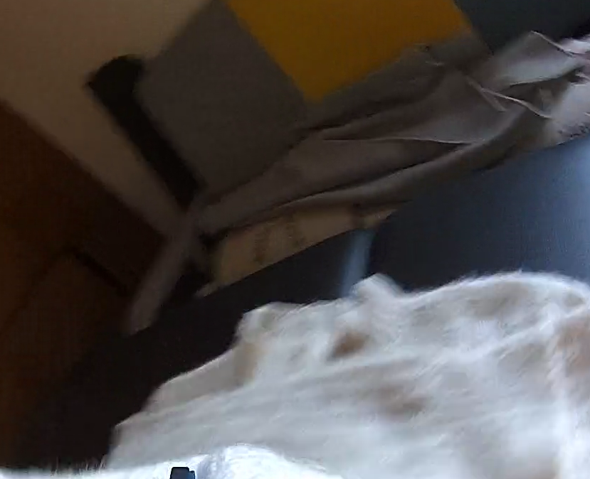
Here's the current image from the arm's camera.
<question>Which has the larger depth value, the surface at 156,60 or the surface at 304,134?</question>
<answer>the surface at 156,60</answer>
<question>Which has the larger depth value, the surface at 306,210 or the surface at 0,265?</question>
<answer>the surface at 0,265</answer>
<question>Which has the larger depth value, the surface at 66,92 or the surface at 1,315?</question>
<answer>the surface at 66,92</answer>
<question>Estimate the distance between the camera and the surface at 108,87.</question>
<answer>~44.6 inches</answer>
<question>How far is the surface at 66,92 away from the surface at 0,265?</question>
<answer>~23.5 inches</answer>
